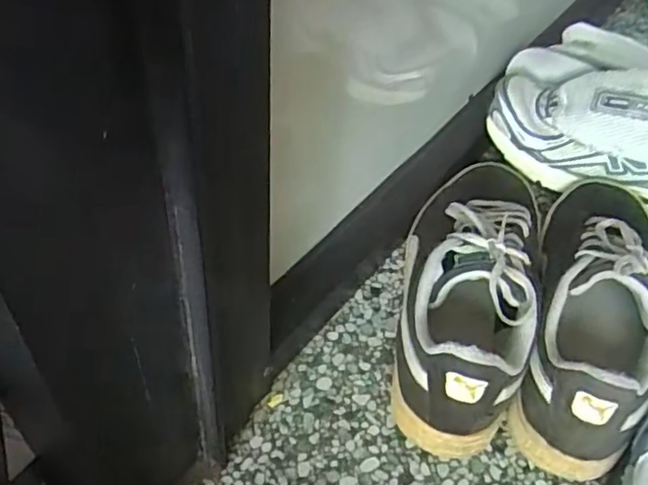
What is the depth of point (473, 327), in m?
0.415
